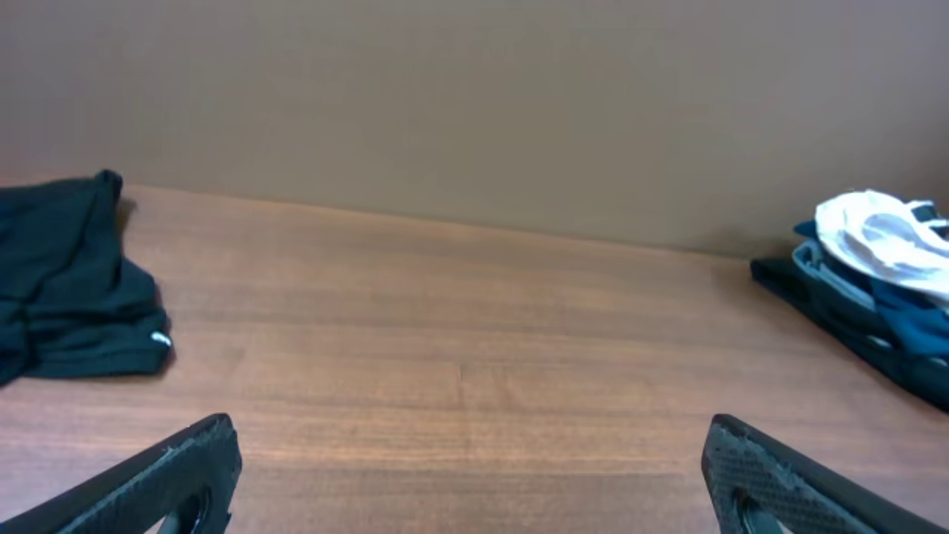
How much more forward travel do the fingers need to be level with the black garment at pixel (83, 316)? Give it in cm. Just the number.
21.0
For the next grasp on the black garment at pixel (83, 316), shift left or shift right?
left
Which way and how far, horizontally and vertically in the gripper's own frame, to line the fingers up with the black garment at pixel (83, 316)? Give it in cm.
27.1 to the left, 10.3 down
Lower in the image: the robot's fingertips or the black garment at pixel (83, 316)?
the robot's fingertips
